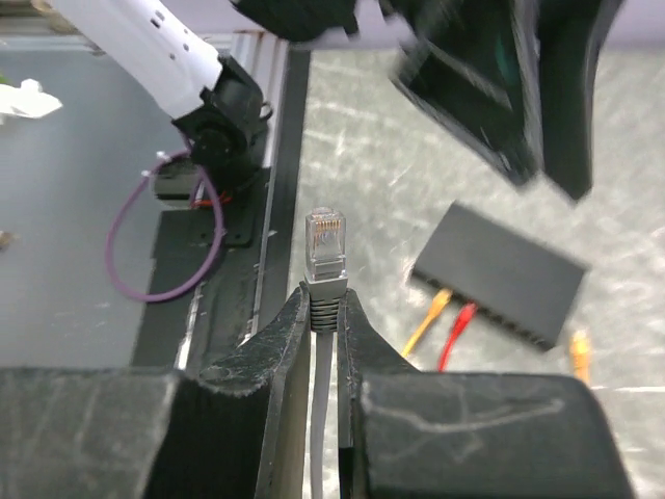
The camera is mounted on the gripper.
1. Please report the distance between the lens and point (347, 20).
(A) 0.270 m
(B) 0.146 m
A
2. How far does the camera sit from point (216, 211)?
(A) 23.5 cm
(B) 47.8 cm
B
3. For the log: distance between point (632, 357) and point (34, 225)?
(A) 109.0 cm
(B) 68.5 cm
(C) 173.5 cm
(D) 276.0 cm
B
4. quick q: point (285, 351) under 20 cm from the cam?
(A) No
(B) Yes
B
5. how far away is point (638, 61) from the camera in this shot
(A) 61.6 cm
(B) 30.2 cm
A
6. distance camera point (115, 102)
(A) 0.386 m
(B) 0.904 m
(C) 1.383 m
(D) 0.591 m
D
